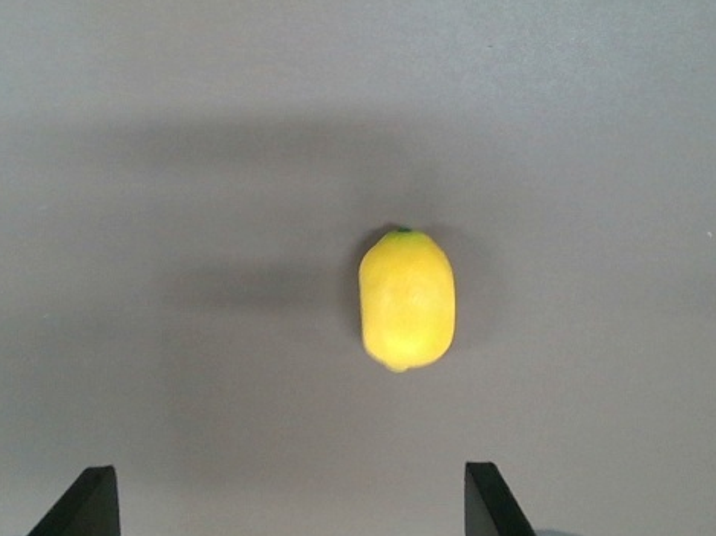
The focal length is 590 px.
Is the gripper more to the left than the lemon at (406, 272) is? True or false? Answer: true
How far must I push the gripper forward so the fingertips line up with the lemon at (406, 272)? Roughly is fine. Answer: Approximately 19 centimetres.
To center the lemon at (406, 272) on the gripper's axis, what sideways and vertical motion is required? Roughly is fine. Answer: 6 centimetres right, then 3 centimetres up.
